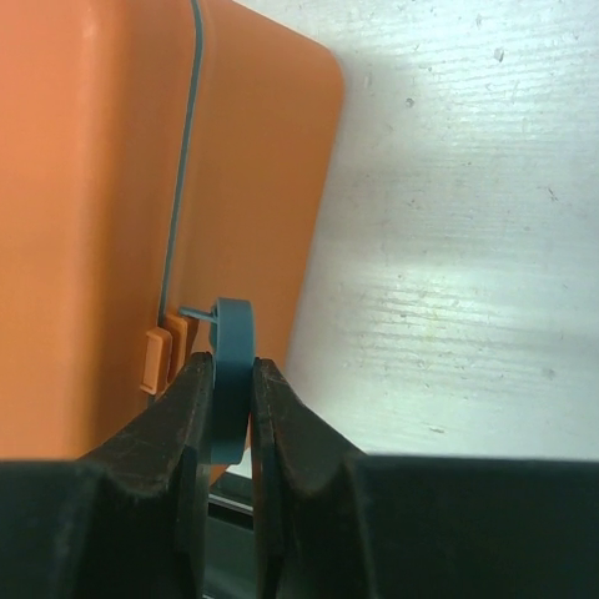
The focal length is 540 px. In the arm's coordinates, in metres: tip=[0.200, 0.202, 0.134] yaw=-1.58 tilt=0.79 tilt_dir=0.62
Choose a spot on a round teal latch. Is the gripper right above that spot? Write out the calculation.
Round teal latch: pixel (232, 337)
Where the gripper would land: (371, 276)
Gap right in the image ≈ 0.007 m (measured parallel to the ground, though from here the point appears left of the landing spot)
Gap up in the image ≈ 0.012 m (measured parallel to the ground, though from here the point appears below the landing spot)
Image right, in the arm's axes = (cos(yaw), sin(yaw)) = (cos(-1.58), sin(-1.58)) = (-0.009, -1.000)
Image up, in the arm's axes = (-sin(yaw), cos(yaw)) = (1.000, -0.009)
Move = gap right × image right + gap up × image up = 0.007 × (-0.009, -1.000) + 0.012 × (1.000, -0.009) = (0.012, -0.007) m
Goal = tip + move = (0.200, 0.202) + (0.012, -0.007) = (0.212, 0.195) m
Length of the move = √(0.012² + (-0.007)²) = 0.014 m
Lined up (within 0.02 m)? 0.014 < 0.02, so yes
